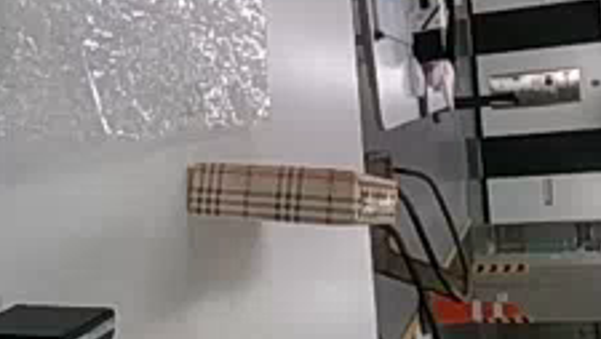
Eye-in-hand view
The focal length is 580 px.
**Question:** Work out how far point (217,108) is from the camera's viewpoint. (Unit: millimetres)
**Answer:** Roughly 348 mm.

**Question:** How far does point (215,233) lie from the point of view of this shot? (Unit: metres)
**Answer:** Its depth is about 0.390 m.

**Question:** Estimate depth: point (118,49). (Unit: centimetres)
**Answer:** 27.0 cm, roughly.

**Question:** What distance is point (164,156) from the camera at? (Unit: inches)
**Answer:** Point (164,156) sits about 13.5 in away.

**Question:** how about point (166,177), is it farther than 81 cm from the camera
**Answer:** nope

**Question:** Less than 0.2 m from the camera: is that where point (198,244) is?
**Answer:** nope

